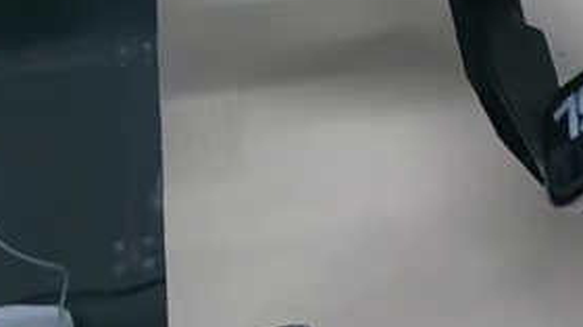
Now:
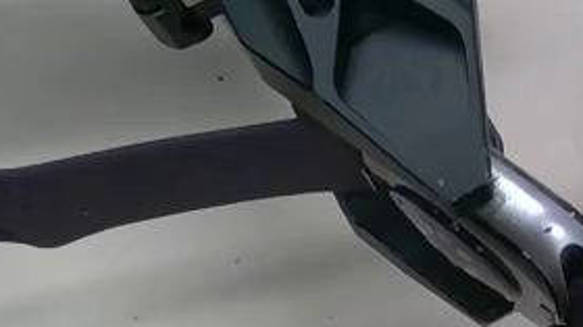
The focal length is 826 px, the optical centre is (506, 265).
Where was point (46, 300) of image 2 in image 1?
[486, 233]
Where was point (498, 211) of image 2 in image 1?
moved
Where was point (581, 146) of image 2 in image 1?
out of view
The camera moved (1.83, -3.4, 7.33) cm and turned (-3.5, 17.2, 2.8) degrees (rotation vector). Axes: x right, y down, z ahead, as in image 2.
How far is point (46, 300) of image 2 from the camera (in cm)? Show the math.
In image 1: (486, 233)
Lens distortion: small
Without the rotation = (486, 233) rotated by (3.5, -17.2, -2.8) degrees = (225, 186)
Shift in x = 225 − 46 = 179 px
Pixels from centre = 225 − 506 = -281 px
Depth = (focal length × move right − pixels from centre × move ahead) ÷ shift = (826 × 1.83 − (-281) × 7.33) ÷ 179 = (1511.58 − (-2059.73)) ÷ 179 = 3571.31 ÷ 179 = 20.0 cm
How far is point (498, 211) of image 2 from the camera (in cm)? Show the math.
In image 1: it moved, so can't triangulate
Estimated depth ≈ 8.7 cm
